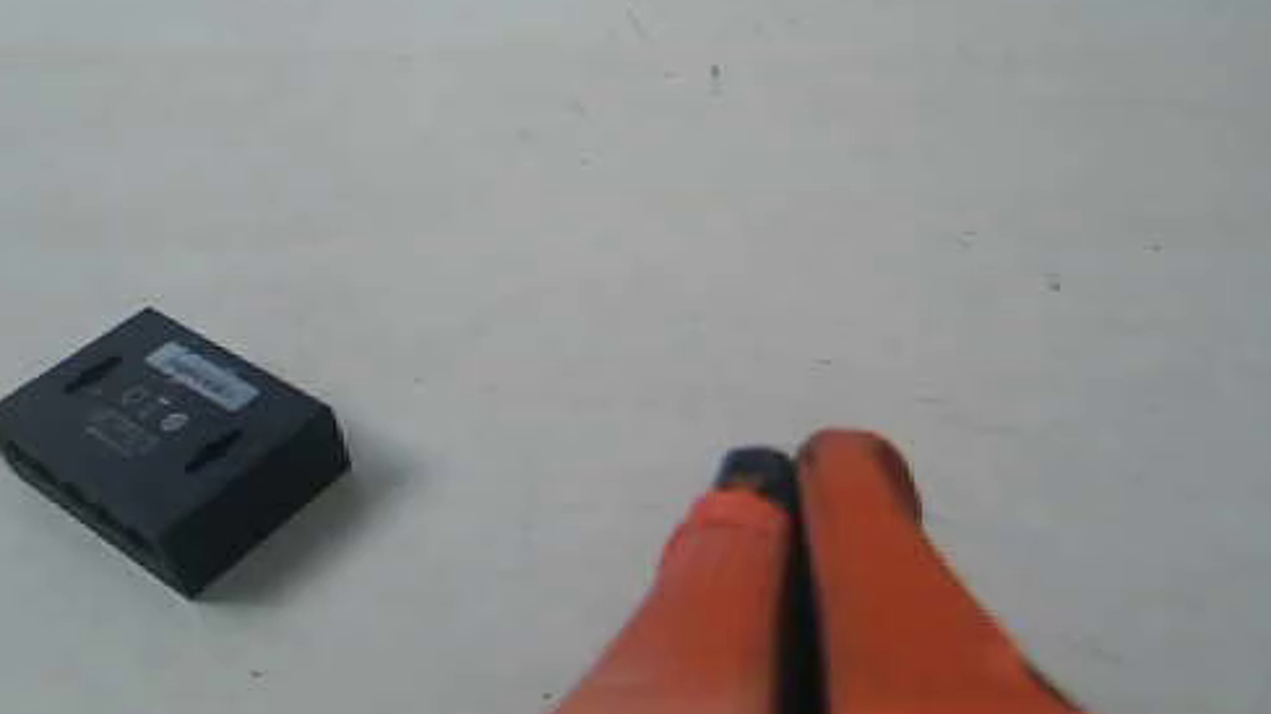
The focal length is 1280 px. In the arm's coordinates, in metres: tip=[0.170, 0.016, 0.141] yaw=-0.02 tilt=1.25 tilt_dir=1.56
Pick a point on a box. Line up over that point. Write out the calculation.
Box: at (170, 444)
Going straight down, the gripper lands: below the picture
Gap right in the picture ~ -0.162 m
Gap up in the picture ~ 0.153 m
Picture right, in the arm's axes = (cos(yaw), sin(yaw)) = (cos(-0.02), sin(-0.02)) = (1.000, -0.020)
Picture up, in the arm's axes = (-sin(yaw), cos(yaw)) = (0.020, 1.000)
Move = gap right * picture right + gap up * picture up = -0.162 * (1.000, -0.020) + 0.153 * (0.020, 1.000) = (-0.159, 0.156) m
Goal = tip + move = (0.170, 0.016) + (-0.159, 0.156) = (0.011, 0.172) m
Distance to move = sqrt((-0.159)**2 + 0.156**2) = 0.223 m
Already lined up (within 0.02 m)? 0.223 >= 0.02, so no
